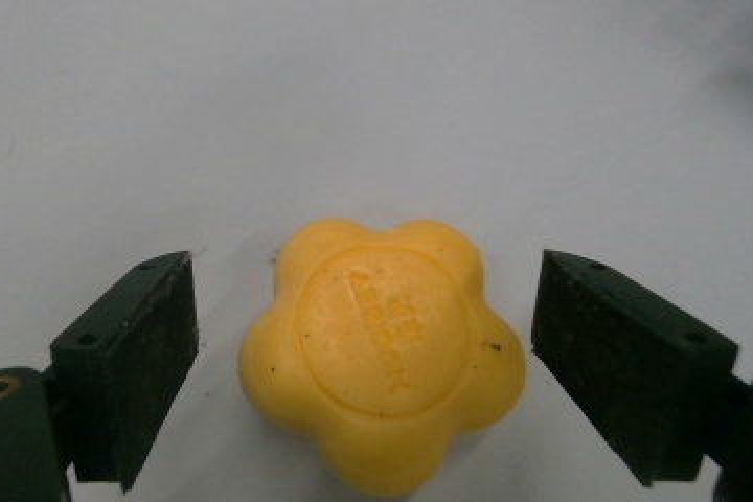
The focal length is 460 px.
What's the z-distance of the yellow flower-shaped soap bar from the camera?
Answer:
9.6 centimetres
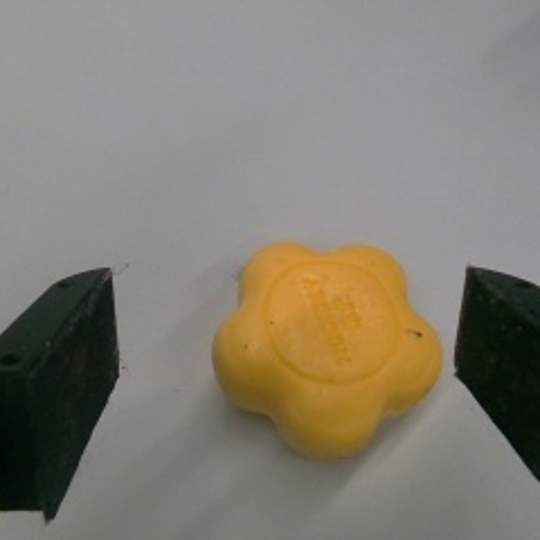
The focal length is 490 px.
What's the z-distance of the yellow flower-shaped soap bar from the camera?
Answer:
13.1 centimetres
